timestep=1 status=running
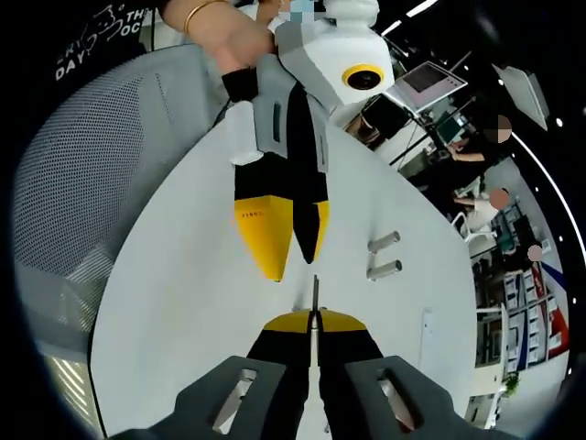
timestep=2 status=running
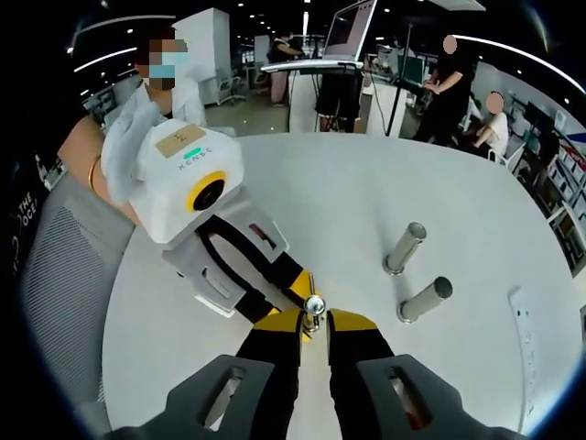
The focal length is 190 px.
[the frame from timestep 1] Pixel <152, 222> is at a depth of 0.19 m.
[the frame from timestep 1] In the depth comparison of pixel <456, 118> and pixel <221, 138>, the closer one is pixel <221, 138>.
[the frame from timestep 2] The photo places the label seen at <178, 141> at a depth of 0.07 m.
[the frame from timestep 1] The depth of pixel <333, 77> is 0.10 m.
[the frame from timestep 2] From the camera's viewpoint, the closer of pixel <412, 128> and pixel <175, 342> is pixel <175, 342>.
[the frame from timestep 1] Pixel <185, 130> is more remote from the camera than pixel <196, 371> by 0.11 m.
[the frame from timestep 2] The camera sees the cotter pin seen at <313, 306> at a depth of 0.11 m.
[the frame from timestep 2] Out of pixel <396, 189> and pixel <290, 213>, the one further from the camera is pixel <396, 189>.
